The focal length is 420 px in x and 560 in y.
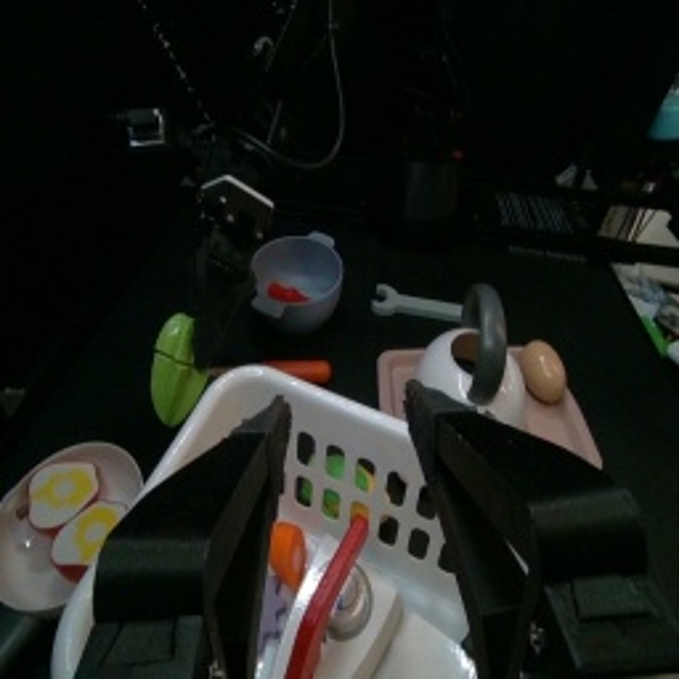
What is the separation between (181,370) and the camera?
1.169 ft

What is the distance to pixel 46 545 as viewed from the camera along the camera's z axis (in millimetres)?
314

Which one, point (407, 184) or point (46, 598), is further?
point (407, 184)

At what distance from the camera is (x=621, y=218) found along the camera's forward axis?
0.689 metres

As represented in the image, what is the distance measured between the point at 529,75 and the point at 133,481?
70.6 cm

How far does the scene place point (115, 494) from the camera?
0.343 m

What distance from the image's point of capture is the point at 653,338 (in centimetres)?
51.6

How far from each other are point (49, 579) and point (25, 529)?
3.9 centimetres

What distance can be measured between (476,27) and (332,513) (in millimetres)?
609

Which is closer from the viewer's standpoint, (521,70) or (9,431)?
(9,431)

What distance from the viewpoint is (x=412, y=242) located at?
0.611 meters

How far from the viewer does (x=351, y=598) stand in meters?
0.266

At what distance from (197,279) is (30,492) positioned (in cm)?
17.8

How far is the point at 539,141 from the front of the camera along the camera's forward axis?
28.05 inches

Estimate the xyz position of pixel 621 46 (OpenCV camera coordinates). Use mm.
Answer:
(429, -340, 629)

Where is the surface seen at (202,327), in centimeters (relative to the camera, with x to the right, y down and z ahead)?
(-11.8, -1.0, 35.5)

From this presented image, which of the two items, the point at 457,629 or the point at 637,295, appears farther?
the point at 637,295
